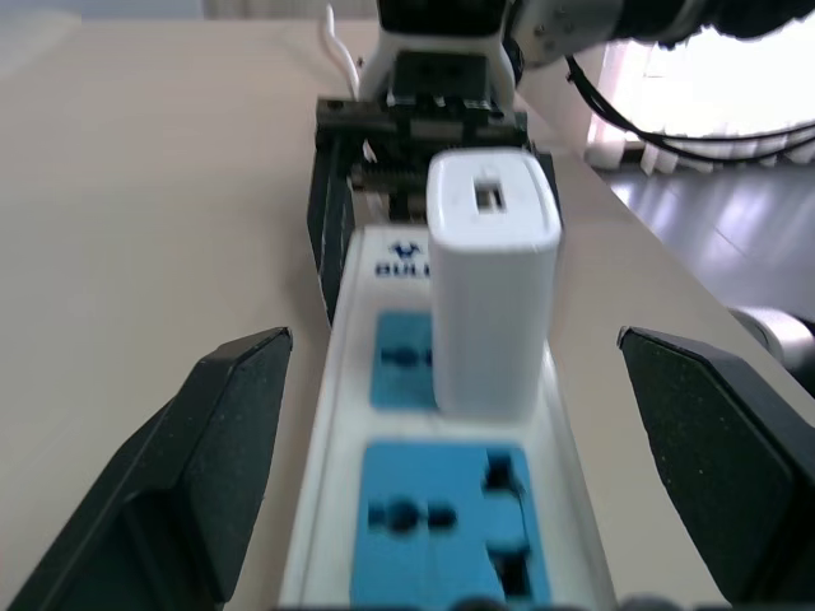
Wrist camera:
<question>Sanity check: how long is the white charger at (494, 274) really?</question>
<answer>Approx. 2.5 inches</answer>
<question>What's the camera's distance to the white charger at (494, 274)?</question>
<answer>Approx. 3.8 inches</answer>
<question>What's the actual width across the white charger at (494, 274)?</question>
<answer>Approx. 1.0 inches</answer>
